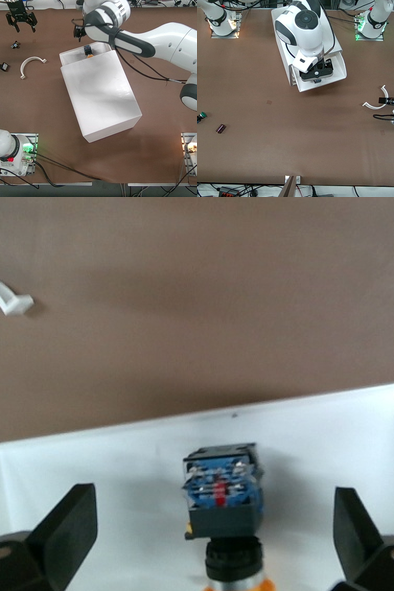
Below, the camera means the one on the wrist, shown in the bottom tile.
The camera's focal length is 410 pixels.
1. how about the yellow button at (x=222, y=496), up or down from the tool axis in the gripper cam?
down
2. The yellow button at (x=222, y=496): still ahead of the fingertips after they advance 6 cm in the direction they face? Write 1 for yes and 0 for no.
0
